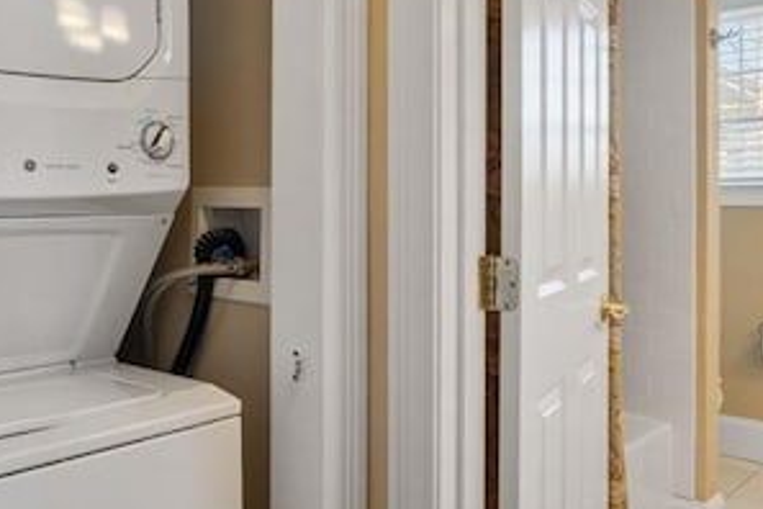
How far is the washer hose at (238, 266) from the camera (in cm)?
142.5
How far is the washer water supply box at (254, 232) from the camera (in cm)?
140.7
